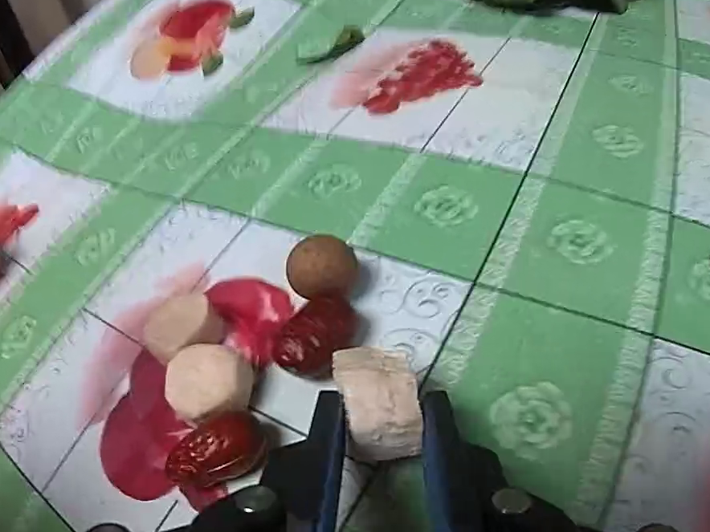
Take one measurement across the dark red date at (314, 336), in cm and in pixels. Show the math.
True size ≈ 2.6 cm
Edges: (287, 370), (345, 301)
Size in pixels = √((345 - 287)² + (370 - 301)²) = 90 px
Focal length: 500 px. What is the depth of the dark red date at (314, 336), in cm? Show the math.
Depth = focal length · true size / size in pixels = 500 · 2.6 / 90 = 14.4 cm
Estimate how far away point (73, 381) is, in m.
0.156
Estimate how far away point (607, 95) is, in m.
0.215
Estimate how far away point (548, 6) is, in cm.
30.0
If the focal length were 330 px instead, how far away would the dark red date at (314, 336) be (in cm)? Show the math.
Depth = focal length · true size / size in pixels = 330 · 2.6 / 90 = 9.5 cm
